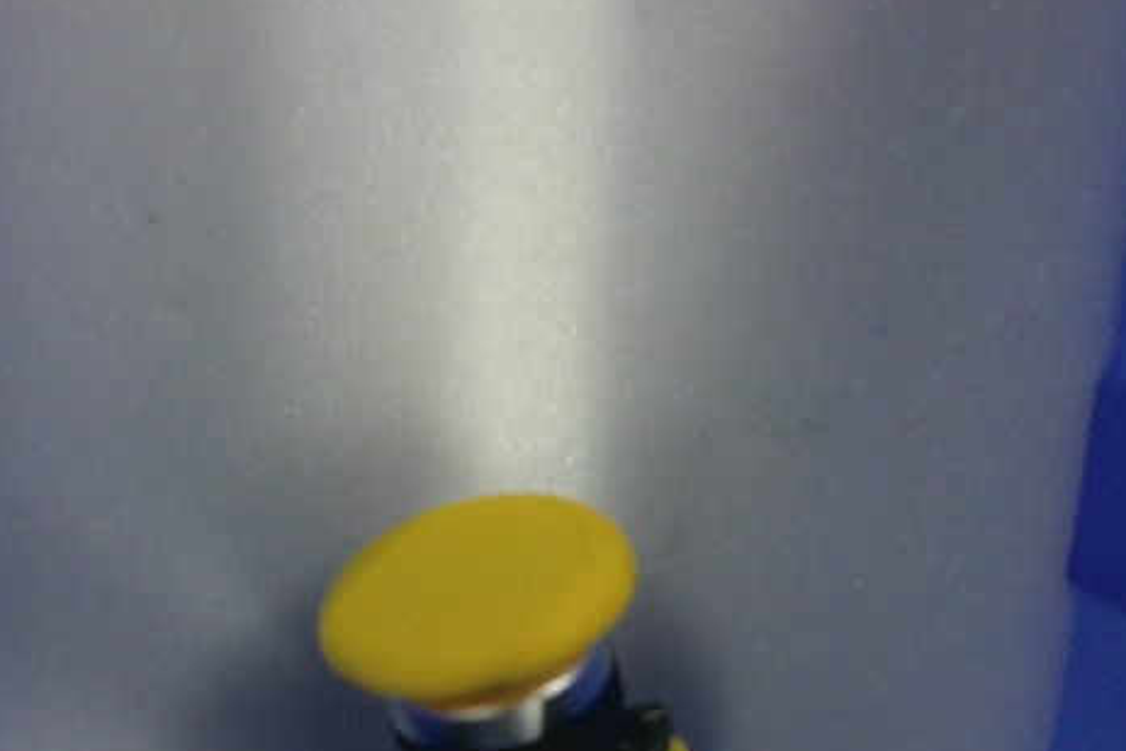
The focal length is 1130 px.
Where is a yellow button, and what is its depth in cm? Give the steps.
Location: (477, 601)
Opposite edges: (319, 618), (633, 587)
Size in pixels = √((633 − 319)² + (618 − 587)²) = 316 px
Actual size ≈ 4.2 cm
Distance from the camera = focal length × actual size ÷ size in pixels = 1130 × 4.2 ÷ 316 = 15.0 cm
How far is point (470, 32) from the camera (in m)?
0.15
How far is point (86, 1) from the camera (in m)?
0.14
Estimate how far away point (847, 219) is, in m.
0.16
